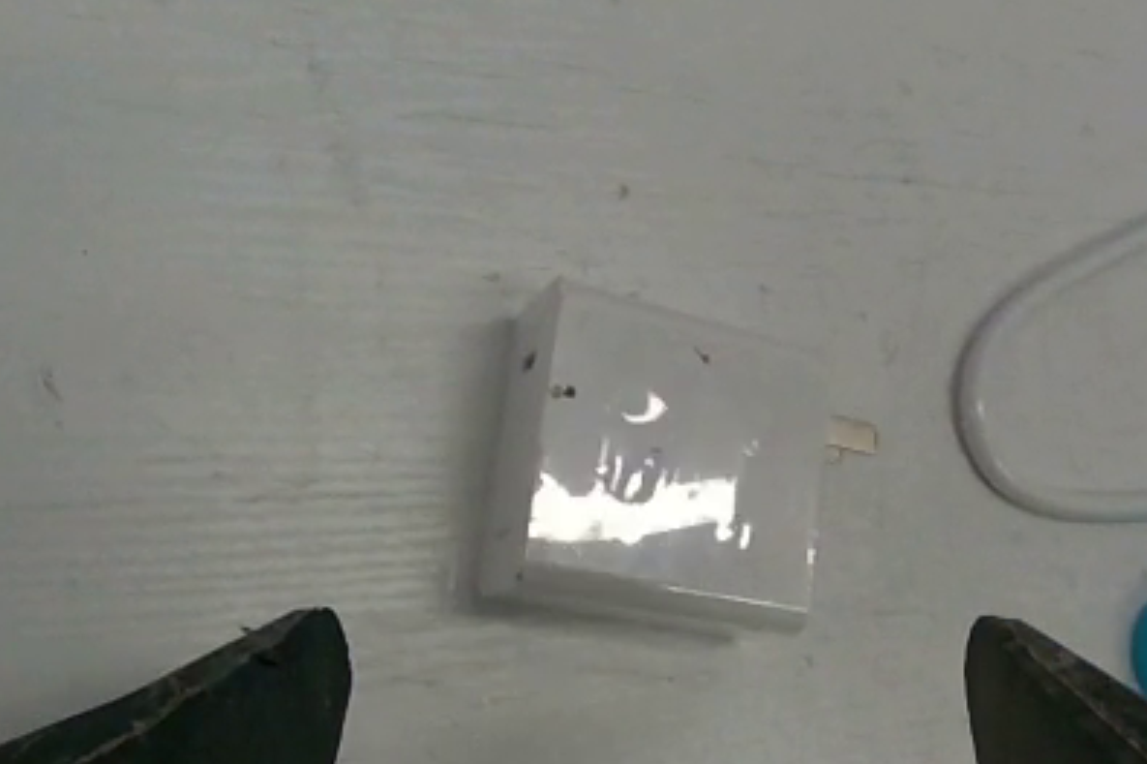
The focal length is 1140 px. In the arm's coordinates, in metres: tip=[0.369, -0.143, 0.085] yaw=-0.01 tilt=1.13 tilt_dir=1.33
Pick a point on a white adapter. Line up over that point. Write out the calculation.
White adapter: at (660, 457)
Going straight down, the gripper lands at: (500, 668)
Error right in the image ≈ 0.019 m
Error up in the image ≈ 0.035 m
Image right, in the arm's axes = (cos(yaw), sin(yaw)) = (cos(-0.01), sin(-0.01)) = (1.000, -0.010)
Image up, in the arm's axes = (-sin(yaw), cos(yaw)) = (0.010, 1.000)
Move = error right * image right + error up * image up = 0.019 * (1.000, -0.010) + 0.035 * (0.010, 1.000) = (0.019, 0.035) m
New position = tip + move = (0.369, -0.143) + (0.019, 0.035) = (0.388, -0.108) m
Length of the move = sqrt(0.019^2 + 0.035^2) = 0.040 m
Lined up before the move (within 0.02 m)? 0.040 >= 0.02, so no
